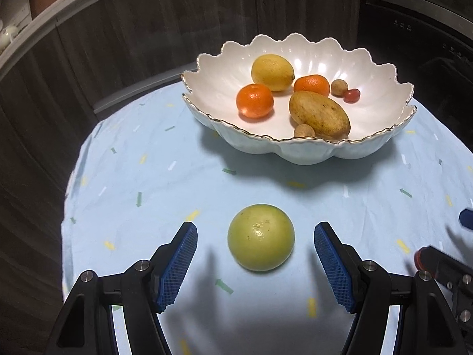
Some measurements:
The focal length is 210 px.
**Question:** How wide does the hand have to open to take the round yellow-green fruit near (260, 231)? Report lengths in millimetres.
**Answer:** ~45 millimetres

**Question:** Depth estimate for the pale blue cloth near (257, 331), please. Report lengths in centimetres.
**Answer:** ~11.2 centimetres

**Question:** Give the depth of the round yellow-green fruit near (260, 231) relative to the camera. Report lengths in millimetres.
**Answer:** ~122 millimetres

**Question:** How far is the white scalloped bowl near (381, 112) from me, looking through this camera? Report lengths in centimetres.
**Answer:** ~21.9 centimetres

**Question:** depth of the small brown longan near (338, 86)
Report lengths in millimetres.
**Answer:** ~259 millimetres

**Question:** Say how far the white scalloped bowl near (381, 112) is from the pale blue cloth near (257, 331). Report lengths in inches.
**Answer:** ~10.6 inches

